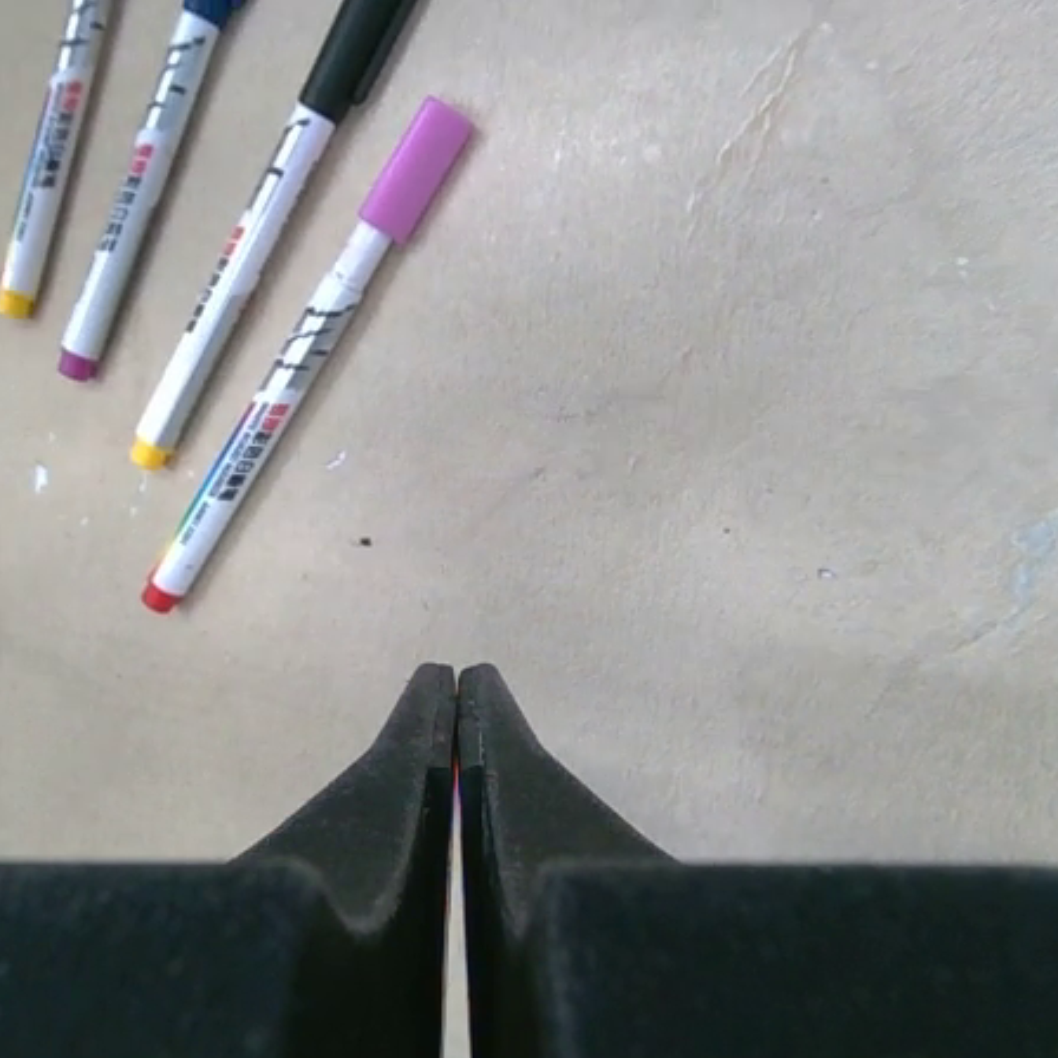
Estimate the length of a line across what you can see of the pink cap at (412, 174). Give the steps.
True size ≈ 3.1 cm
Edges: (381, 229), (453, 107)
Size in pixels = sqrt((453 - 381)^2 + (229 - 107)^2) = 142 px
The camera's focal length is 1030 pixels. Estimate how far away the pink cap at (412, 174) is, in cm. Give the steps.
Distance = focal length * true size / size in pixels = 1030 * 3.1 / 142 = 22.5 cm
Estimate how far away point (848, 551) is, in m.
0.19
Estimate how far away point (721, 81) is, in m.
0.20
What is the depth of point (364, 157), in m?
0.24
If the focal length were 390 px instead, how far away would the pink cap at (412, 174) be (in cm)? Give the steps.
Distance = focal length * true size / size in pixels = 390 * 3.1 / 142 = 8.5 cm
